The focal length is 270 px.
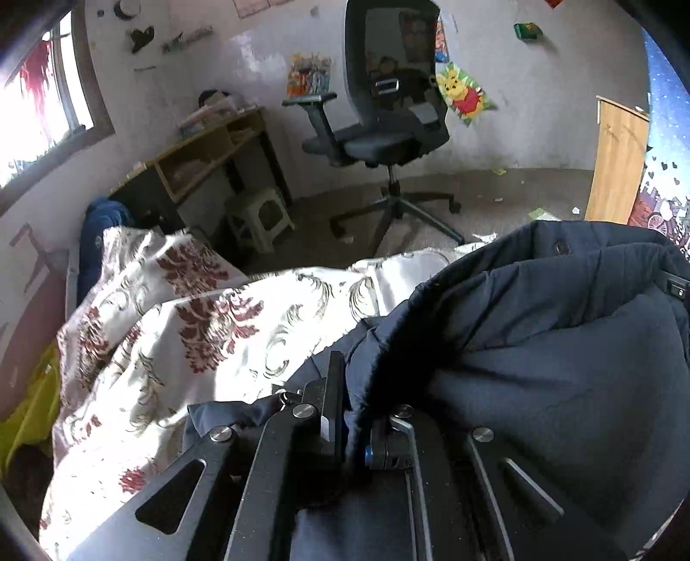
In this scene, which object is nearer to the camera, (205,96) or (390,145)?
(390,145)

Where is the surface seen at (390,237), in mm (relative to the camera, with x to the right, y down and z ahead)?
(204, -245, 1200)

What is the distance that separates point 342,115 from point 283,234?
797mm

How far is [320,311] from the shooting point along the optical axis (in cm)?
35.5

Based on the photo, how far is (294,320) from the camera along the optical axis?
1.165ft

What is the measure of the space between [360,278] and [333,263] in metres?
0.791

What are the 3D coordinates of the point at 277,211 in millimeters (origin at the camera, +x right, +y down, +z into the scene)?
(-375, -430, 1358)

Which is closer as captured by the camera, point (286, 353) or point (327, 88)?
point (286, 353)

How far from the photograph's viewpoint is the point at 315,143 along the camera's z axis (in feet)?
2.804

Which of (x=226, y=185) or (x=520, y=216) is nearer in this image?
(x=520, y=216)

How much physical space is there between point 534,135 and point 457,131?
2.106 feet

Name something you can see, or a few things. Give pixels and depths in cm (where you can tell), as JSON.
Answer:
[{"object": "wooden desk", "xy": [202, 159], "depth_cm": 76.8}, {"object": "pale stool", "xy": [258, 216], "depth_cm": 125.4}, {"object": "black office chair", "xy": [388, 129], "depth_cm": 69.0}, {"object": "dark navy padded jacket", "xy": [560, 345]}]

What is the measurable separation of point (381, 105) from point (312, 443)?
81.4 cm

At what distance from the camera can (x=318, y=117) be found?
0.688 meters

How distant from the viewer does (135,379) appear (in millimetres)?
237

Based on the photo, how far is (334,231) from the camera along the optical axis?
127.4 centimetres

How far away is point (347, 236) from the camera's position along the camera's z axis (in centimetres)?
126.8

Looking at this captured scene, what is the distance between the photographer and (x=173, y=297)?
38.4 centimetres
